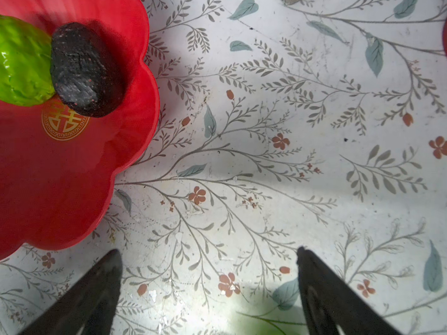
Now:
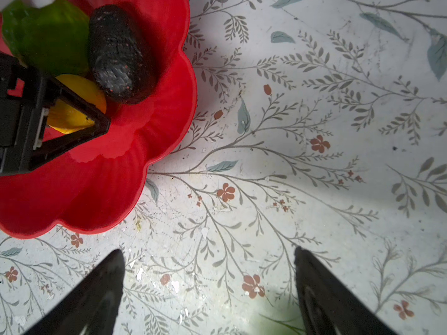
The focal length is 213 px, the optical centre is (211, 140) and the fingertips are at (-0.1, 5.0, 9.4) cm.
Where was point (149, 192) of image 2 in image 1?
[122, 203]
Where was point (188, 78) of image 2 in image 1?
[150, 87]
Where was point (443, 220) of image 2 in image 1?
[392, 201]
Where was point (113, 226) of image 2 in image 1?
[82, 238]
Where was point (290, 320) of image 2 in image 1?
[266, 313]
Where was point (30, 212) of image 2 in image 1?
out of view
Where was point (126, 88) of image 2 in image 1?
[90, 101]
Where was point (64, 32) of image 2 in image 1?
[25, 50]
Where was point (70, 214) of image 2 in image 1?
[38, 232]
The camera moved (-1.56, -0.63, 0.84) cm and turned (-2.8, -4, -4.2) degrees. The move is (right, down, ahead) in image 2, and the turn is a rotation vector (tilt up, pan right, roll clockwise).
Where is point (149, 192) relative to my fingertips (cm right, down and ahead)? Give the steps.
In image 1: (122, 203)
Lens distortion: small
With the camera's turn undone = (122, 203) rotated by (2.8, 4, 4.2) degrees = (136, 184)
Disparity in x = 136 - 149 = -13 px
Pixels from centre = 136 - 211 = -75 px
Depth = (focal length × move right - pixels from centre × move ahead) / disparity = (213 × (-1.56) - (-75) × 0.84) / (-13) = (-332.28 - (-63)) / (-13) = -269.28 / (-13) = 20.7 cm
Right of the camera ≈ -6.0 cm
Down from the camera ≈ 4.8 cm
From the fingertips = (right, down, depth) - fingertips = (-6.0, 4.8, 20.7) - (-0.1, 5.0, 9.4) = (-5.9, -0.2, 11.3) cm
Between the fingers? no
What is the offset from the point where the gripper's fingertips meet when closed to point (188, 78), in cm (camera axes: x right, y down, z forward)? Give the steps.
In image 1: (150, 87)
Lens distortion: small
With the camera's turn undone = (150, 87) rotated by (2.8, 4, 4.2) degrees = (169, 73)
Disparity in x = 169 - 188 = -19 px
Pixels from centre = 169 - 211 = -42 px
Depth = (focal length × move right - pixels from centre × move ahead) / disparity = (213 × (-1.56) - (-42) × 0.84) / (-19) = (-332.28 - (-35.28)) / (-19) = -297 / (-19) = 15.6 cm
Right of the camera ≈ -1.7 cm
Down from the camera ≈ -4.3 cm
From the fingertips = (right, down, depth) - fingertips = (-1.7, -4.3, 15.6) - (-0.1, 5.0, 9.4) = (-1.6, -9.3, 6.2) cm
Between the fingers? no
